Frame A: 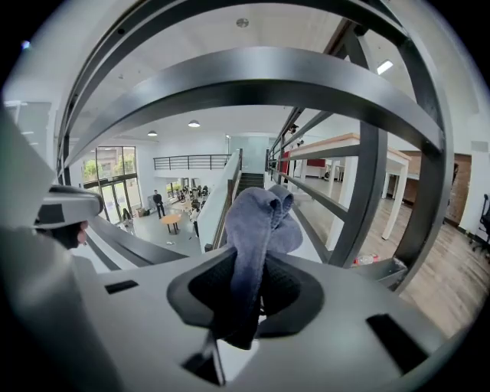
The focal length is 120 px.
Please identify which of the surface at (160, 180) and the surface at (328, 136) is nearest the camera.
the surface at (328, 136)

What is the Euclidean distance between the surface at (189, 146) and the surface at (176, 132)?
approx. 1.33 m

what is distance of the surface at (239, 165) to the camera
approx. 6.00 m

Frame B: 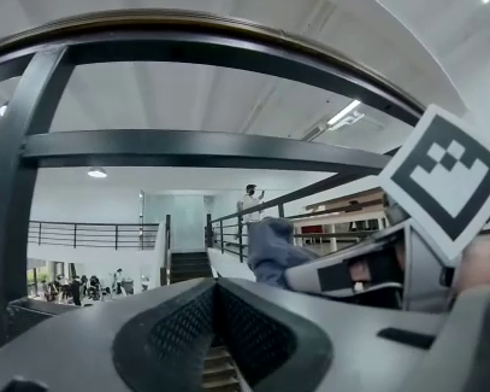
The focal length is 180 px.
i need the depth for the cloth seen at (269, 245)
approx. 0.22 m

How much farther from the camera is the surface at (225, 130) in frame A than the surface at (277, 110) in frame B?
1.64 m

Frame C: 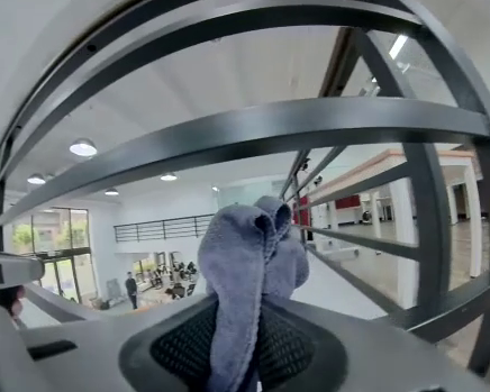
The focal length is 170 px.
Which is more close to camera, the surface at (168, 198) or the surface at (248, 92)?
the surface at (248, 92)

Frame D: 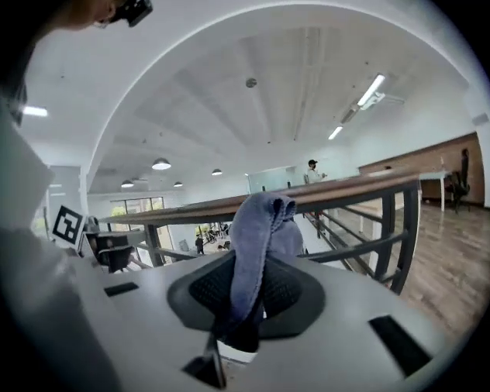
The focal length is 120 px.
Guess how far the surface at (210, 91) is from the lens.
approx. 2.35 m

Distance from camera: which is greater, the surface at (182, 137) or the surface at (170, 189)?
the surface at (170, 189)

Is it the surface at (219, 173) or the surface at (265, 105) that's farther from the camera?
the surface at (219, 173)

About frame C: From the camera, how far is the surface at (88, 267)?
approx. 5.46 m

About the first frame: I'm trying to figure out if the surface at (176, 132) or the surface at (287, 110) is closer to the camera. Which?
the surface at (287, 110)

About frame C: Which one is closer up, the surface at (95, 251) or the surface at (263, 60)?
the surface at (263, 60)

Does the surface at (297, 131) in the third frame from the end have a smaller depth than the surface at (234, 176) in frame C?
yep

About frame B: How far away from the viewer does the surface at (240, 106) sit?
approx. 4.40 m

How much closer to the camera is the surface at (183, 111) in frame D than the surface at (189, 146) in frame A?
3.73 m

